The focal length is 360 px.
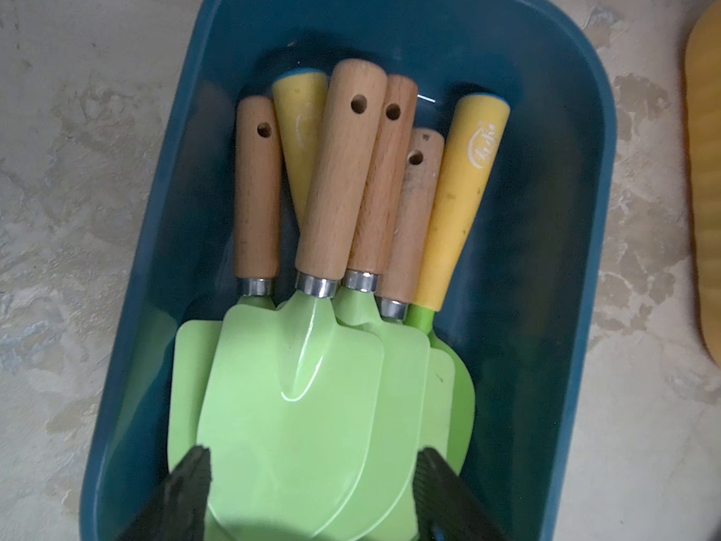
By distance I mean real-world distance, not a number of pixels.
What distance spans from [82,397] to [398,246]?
0.166 metres

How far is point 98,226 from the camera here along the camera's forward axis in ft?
0.533

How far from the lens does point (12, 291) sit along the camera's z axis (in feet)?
0.501

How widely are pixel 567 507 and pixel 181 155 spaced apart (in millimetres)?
256

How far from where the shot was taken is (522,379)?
0.163 metres

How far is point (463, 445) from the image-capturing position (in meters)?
0.177

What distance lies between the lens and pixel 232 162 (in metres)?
0.171

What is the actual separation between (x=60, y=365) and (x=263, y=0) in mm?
179

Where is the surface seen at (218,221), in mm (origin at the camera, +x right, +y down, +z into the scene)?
(-71, -23, 169)

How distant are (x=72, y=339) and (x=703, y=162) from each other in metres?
0.350

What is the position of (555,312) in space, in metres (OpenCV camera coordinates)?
(0.077, 0.016, 0.154)

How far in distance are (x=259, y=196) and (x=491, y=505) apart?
161 millimetres

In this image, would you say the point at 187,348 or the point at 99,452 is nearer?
the point at 99,452

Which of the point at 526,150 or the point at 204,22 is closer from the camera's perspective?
the point at 204,22

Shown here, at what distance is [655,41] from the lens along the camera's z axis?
237mm

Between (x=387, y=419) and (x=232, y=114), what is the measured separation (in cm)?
14.7

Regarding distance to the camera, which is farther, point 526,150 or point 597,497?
point 597,497

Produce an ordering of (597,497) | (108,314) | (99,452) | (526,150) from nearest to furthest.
(99,452), (108,314), (526,150), (597,497)

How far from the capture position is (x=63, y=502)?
0.156 m

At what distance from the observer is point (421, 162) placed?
0.569 ft

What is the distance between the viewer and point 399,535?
158 millimetres

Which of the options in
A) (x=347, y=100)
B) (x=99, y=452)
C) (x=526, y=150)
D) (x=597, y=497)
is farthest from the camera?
(x=597, y=497)

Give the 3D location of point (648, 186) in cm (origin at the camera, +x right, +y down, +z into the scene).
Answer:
(16.8, -4.7, 23.3)
